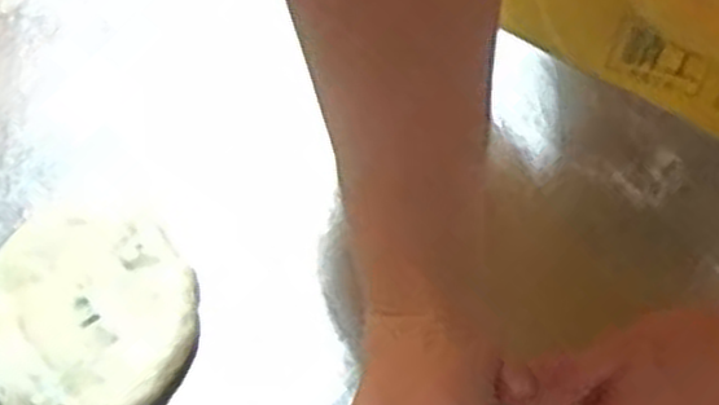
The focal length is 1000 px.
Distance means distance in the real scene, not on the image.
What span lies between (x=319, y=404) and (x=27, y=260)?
131mm

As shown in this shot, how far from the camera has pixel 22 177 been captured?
434 mm

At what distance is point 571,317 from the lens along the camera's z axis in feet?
1.349

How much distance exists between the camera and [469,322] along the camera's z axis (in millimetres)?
318

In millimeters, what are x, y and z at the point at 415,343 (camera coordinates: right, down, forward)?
(18, 45, 316)

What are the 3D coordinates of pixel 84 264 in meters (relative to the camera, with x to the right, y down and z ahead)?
(-0.109, 0.025, 0.400)

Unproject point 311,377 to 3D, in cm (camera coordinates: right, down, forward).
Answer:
(-1.9, 6.9, 39.5)

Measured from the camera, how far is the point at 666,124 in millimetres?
434

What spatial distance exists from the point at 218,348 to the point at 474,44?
160mm

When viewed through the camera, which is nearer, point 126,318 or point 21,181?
point 126,318

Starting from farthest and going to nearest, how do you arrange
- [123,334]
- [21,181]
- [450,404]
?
[21,181], [123,334], [450,404]

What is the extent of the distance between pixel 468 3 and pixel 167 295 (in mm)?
164

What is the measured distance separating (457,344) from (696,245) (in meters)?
0.151

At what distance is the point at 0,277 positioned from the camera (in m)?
0.404

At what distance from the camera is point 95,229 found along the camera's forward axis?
0.405 m

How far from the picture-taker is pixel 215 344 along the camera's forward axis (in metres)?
0.400

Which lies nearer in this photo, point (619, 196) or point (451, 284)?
point (451, 284)

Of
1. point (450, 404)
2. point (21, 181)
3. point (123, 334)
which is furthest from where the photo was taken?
point (21, 181)

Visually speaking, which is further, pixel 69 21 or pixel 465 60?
pixel 69 21

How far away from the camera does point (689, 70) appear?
1.943 ft

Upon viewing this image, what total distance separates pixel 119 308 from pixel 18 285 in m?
0.044

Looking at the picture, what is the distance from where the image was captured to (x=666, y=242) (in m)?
0.416

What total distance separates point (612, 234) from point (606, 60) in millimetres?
211
